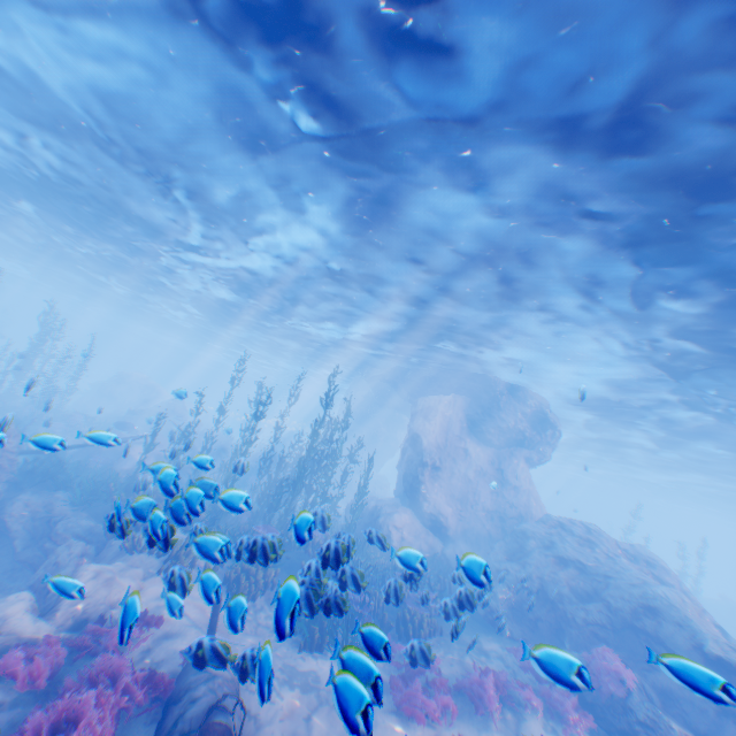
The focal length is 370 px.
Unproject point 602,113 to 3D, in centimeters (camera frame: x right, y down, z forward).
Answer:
(438, -477, 689)

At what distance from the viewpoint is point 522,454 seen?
2392 centimetres

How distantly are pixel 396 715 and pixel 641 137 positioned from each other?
530 inches

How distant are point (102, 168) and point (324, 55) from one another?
12.3 metres

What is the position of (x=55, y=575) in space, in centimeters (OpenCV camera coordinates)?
(-467, 310, 550)

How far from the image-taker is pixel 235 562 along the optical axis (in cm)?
1241

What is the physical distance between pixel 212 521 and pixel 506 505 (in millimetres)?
15630

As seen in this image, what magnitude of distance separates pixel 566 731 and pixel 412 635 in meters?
4.55

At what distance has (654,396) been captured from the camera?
62.2ft

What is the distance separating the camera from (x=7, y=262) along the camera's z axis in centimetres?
4284

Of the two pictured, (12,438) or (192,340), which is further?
(192,340)

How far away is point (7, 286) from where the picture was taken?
66.9 m

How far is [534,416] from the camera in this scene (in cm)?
2355

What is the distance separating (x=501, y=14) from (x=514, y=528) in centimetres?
1889

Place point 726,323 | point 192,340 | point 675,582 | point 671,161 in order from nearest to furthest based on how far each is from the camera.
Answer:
point 671,161 < point 726,323 < point 675,582 < point 192,340

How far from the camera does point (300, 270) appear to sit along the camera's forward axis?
18.2 meters

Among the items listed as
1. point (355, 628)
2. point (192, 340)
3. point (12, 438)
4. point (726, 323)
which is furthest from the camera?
point (192, 340)

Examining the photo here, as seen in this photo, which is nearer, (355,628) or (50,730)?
(355,628)

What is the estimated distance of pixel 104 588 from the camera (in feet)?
29.5

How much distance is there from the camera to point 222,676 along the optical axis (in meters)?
7.11

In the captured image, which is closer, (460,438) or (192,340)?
(460,438)

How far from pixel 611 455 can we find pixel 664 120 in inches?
1523

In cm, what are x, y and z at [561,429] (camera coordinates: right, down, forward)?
(1744, 554, 3312)
